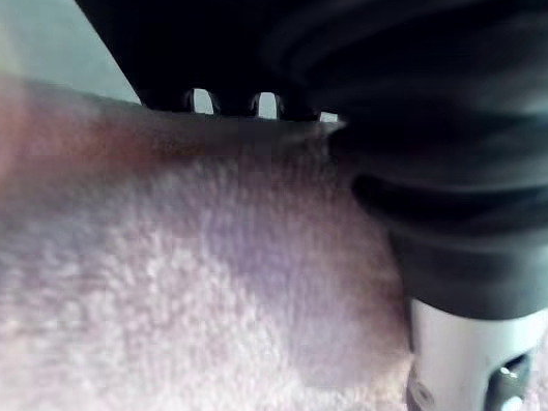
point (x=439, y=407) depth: 9.5 cm
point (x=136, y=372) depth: 9.4 cm
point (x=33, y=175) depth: 9.8 cm
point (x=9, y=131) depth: 9.6 cm
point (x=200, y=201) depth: 10.2 cm
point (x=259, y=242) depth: 10.4 cm
